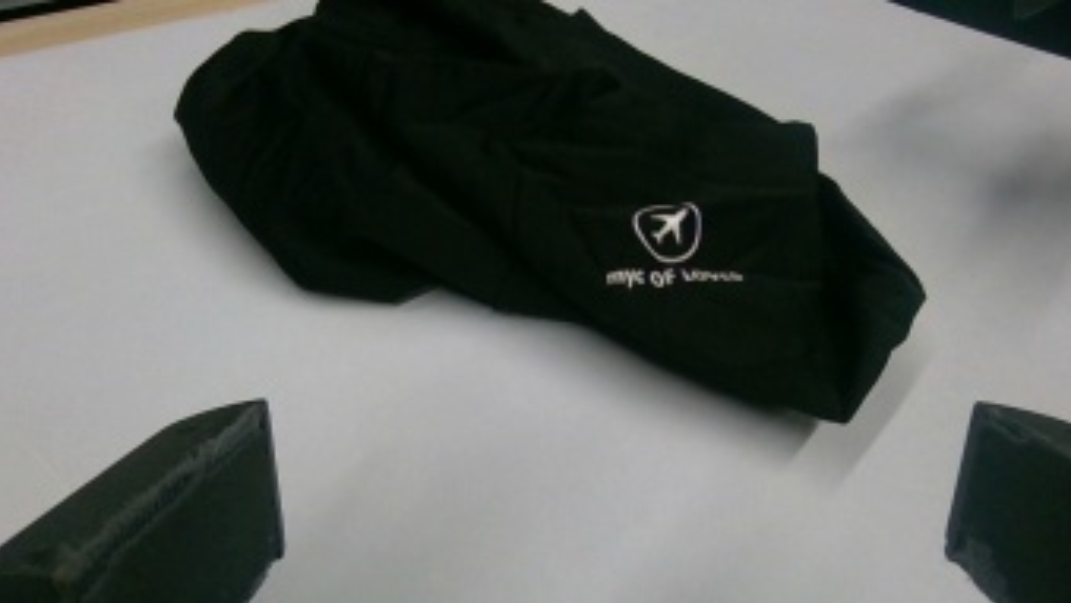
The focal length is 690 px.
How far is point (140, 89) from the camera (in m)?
0.31
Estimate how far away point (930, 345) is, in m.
0.25
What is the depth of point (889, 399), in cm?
22.4
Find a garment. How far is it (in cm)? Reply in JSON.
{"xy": [548, 203], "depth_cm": 21.8}
